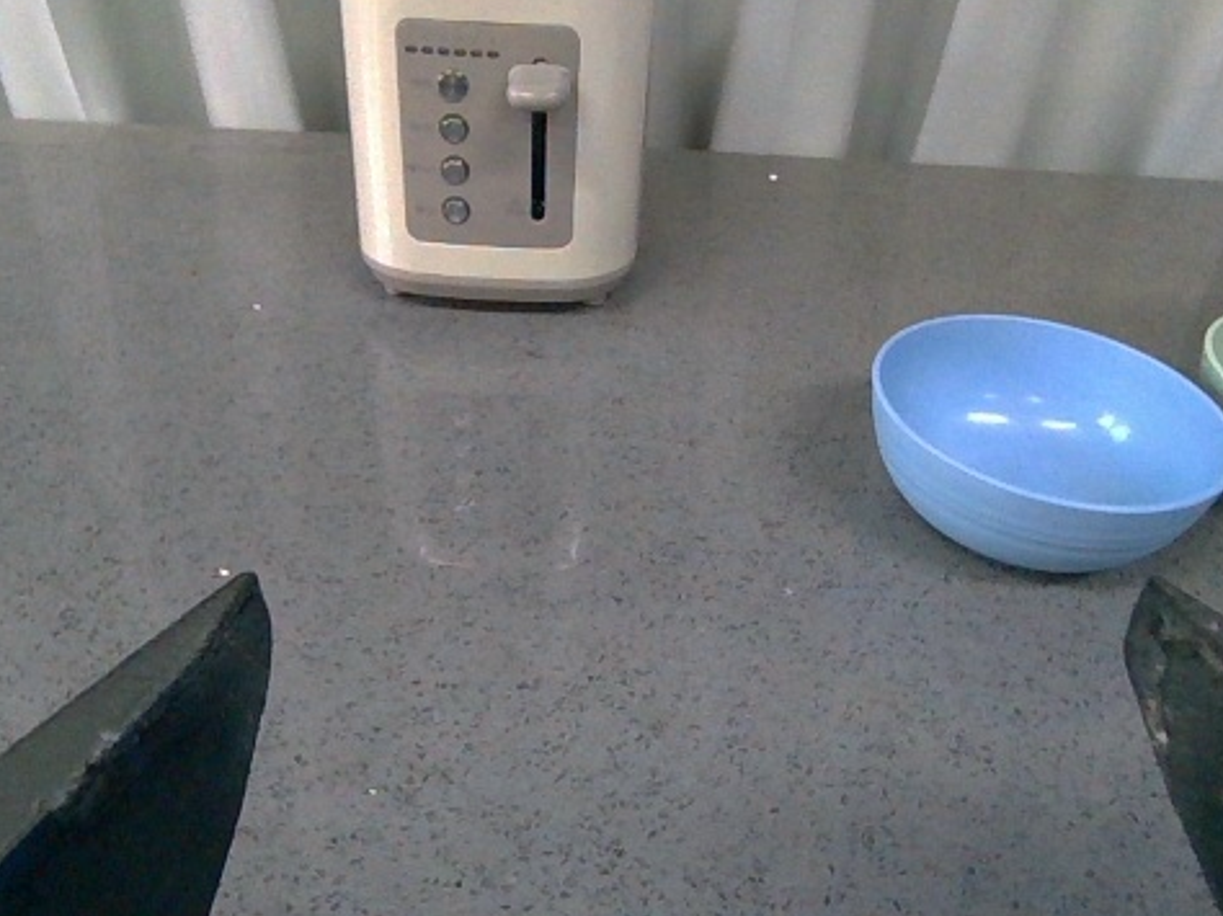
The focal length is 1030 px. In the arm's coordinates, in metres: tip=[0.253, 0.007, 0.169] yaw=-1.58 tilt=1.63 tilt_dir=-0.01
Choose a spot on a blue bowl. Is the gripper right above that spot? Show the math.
Blue bowl: pixel (1043, 445)
Going straight down, the gripper lands: below the picture
Error right in the picture ~ 0.190 m
Error up in the picture ~ 0.304 m
Picture right, in the arm's axes = (cos(yaw), sin(yaw)) = (cos(-1.58), sin(-1.58)) = (-0.009, -1.000)
Picture up, in the arm's axes = (-sin(yaw), cos(yaw)) = (1.000, -0.009)
Move = error right * picture right + error up * picture up = 0.190 * (-0.009, -1.000) + 0.304 * (1.000, -0.009) = (0.302, -0.193) m
Goal = tip + move = (0.253, 0.007) + (0.302, -0.193) = (0.555, -0.186) m
Distance to move = sqrt(0.302**2 + (-0.193)**2) = 0.358 m
Lined up (within 0.02 m)? 0.358 >= 0.02, so no
